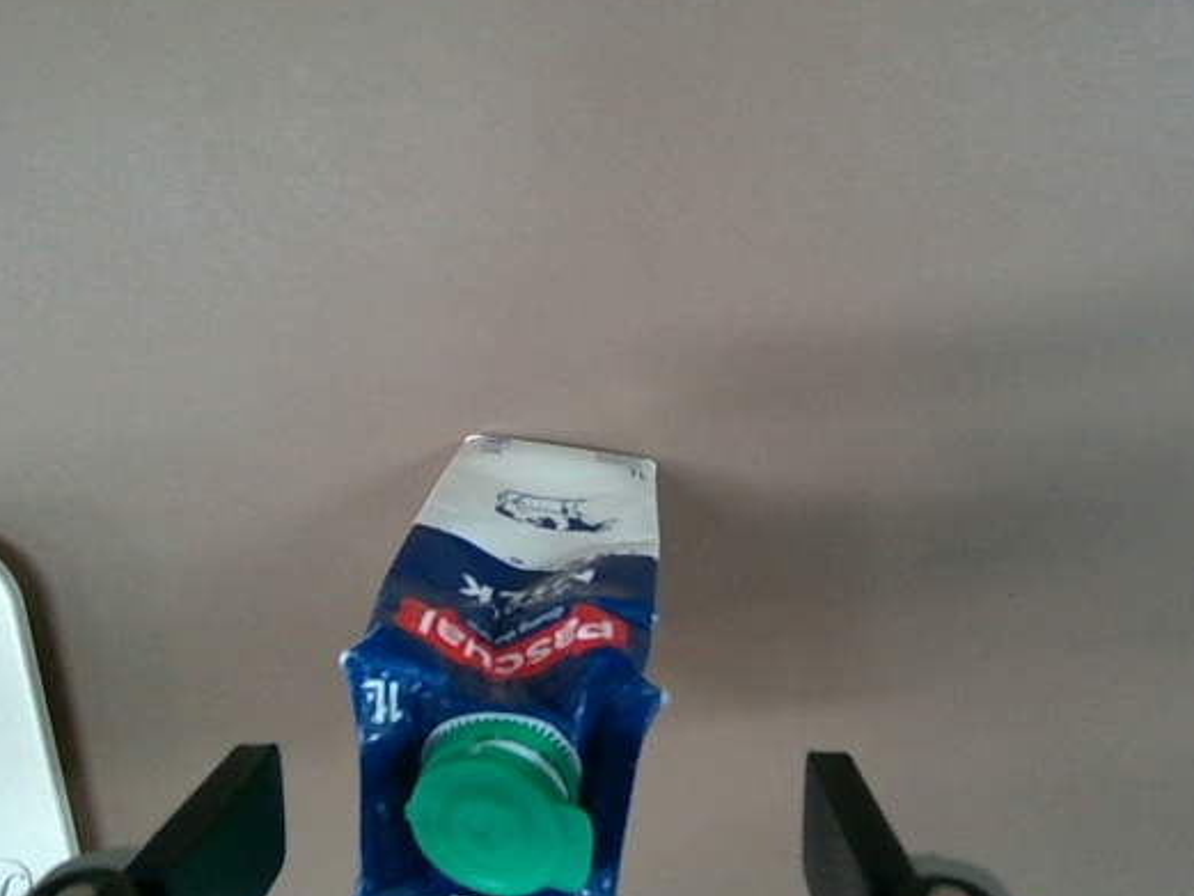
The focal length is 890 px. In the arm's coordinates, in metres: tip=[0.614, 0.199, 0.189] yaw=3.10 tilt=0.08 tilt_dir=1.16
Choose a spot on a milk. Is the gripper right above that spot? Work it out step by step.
Milk: pixel (503, 677)
Where the gripper would land: (552, 773)
Gap right in the picture: about -0.010 m
Gap up in the picture: about 0.011 m
Picture right, in the arm's axes = (cos(yaw), sin(yaw)) = (cos(3.10), sin(3.10)) = (-0.999, 0.042)
Picture up, in the arm's axes = (-sin(yaw), cos(yaw)) = (-0.042, -0.999)
Move = gap right * picture right + gap up * picture up = -0.010 * (-0.999, 0.042) + 0.011 * (-0.042, -0.999) = (0.010, -0.011) m
Target = tip + move = (0.614, 0.199) + (0.010, -0.011) = (0.624, 0.188) m
Distance to move = sqrt(0.010^2 + (-0.011)^2) = 0.015 m
Lined up (within 0.02 m)? 0.015 < 0.02, so yes
